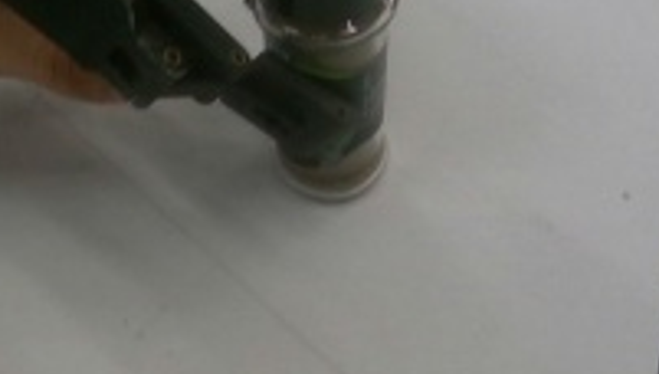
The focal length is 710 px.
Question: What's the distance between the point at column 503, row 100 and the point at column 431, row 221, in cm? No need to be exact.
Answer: 6 centimetres.

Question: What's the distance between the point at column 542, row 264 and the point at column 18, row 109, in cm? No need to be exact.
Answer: 21 centimetres.

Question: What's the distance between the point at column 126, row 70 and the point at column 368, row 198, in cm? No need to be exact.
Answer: 11 centimetres.

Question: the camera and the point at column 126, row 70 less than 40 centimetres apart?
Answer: Yes.

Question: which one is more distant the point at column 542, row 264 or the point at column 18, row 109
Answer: The point at column 18, row 109.

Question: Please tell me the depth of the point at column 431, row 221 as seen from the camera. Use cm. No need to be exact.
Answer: 25 centimetres.

